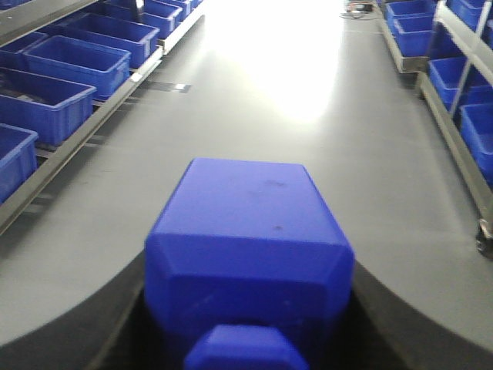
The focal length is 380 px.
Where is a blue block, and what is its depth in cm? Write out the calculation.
Pixel: (247, 247)
Edges: (145, 256), (353, 260)
Span in pixels = sqrt((353 - 145)**2 + (260 - 256)**2) = 208 px
Physical span ~ 4.6 cm
Distance = focal length * physical span / span in pixels = 380 * 4.6 / 208 = 8.4 cm
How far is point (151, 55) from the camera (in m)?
2.50
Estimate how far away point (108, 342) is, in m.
0.07
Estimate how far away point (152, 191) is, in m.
1.73
